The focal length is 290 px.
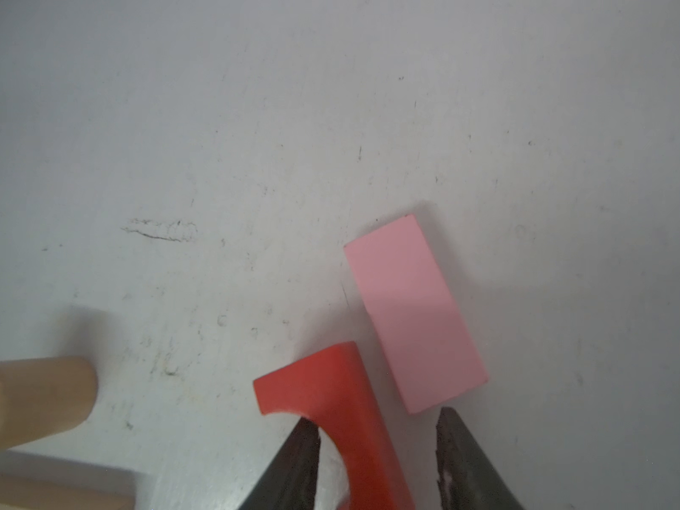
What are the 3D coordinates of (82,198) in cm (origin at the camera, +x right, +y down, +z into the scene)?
(-12.6, -2.5, 15.6)

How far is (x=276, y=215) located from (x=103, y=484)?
0.12 meters

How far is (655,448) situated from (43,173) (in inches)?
11.32

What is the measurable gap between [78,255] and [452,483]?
0.18 meters

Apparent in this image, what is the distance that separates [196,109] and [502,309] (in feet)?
0.55

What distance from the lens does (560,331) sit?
0.313ft

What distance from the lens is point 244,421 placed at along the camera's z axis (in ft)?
0.37

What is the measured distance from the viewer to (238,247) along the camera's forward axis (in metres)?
0.13

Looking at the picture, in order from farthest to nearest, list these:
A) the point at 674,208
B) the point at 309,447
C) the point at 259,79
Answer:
the point at 259,79 → the point at 674,208 → the point at 309,447

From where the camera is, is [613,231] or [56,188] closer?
[613,231]

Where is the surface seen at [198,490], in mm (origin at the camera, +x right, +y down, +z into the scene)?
(-54, 85, 111)

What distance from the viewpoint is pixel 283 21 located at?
15.9cm

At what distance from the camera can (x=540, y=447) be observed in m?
0.09

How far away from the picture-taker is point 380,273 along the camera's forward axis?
101 millimetres

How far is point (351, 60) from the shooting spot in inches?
5.68

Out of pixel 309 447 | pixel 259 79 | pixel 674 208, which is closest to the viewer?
pixel 309 447

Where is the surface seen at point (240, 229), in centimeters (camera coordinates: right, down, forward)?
(-4.3, -1.0, 13.3)

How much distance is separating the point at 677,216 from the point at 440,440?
0.12m

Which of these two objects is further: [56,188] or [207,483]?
[56,188]

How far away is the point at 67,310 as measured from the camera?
142 millimetres

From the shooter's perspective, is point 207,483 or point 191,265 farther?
point 191,265

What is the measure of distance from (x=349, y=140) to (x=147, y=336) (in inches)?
4.75

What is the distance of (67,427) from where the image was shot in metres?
0.12
